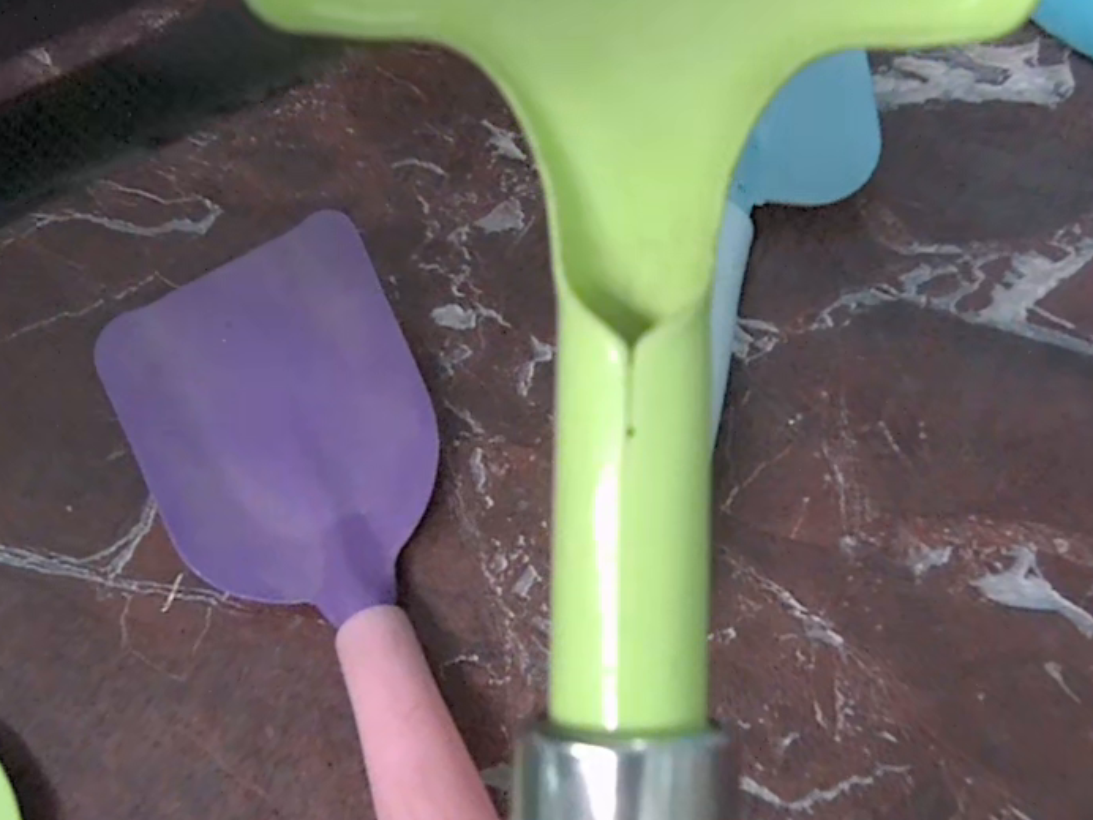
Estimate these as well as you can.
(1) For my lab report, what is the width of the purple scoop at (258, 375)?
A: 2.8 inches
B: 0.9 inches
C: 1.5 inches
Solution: A
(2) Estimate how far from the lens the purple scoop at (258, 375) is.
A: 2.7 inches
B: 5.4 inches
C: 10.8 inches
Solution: C
